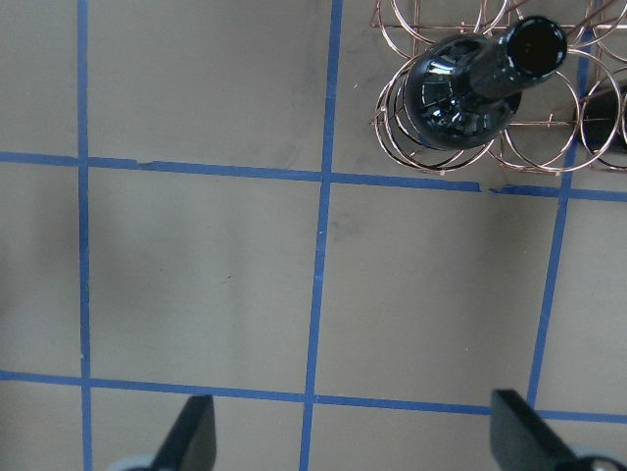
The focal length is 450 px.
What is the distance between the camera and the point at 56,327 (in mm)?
484

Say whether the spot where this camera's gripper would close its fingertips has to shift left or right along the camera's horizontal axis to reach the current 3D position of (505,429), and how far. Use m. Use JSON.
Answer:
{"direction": "right", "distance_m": 0.044}

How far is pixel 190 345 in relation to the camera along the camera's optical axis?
1.589ft

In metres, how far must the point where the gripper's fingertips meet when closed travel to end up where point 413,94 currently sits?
0.202

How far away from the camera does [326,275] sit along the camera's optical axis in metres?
0.468

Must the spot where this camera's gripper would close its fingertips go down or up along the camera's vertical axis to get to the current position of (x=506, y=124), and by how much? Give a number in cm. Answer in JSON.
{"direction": "up", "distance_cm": 12.9}

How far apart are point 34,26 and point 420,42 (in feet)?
1.216

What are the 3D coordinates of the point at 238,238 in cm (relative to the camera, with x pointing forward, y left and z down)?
(46.4, 8.3, 0.6)

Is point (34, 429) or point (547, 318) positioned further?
point (34, 429)

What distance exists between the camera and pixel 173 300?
476mm

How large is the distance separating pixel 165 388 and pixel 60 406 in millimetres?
122

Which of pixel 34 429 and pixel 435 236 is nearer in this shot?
pixel 435 236

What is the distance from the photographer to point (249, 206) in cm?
45.8

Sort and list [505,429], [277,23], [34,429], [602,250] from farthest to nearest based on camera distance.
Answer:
1. [34,429]
2. [602,250]
3. [277,23]
4. [505,429]

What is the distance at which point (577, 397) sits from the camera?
1.590 ft

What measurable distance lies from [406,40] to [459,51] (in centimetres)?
17.9

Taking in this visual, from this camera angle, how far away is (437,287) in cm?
46.8

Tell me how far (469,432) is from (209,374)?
291 mm

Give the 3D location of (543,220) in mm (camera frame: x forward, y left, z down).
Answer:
(454, -224, -13)

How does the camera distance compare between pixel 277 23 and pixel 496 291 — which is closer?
pixel 277 23

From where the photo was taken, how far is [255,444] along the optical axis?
0.502m

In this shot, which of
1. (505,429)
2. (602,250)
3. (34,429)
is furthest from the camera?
(34,429)

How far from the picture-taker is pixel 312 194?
17.88 inches

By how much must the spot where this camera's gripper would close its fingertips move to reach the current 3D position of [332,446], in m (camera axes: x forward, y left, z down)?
(0.341, -0.004, 0.177)

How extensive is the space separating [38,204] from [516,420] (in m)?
0.486

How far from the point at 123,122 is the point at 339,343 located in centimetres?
31.4

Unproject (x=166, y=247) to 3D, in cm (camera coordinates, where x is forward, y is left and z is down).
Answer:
(46.7, 15.8, 1.5)
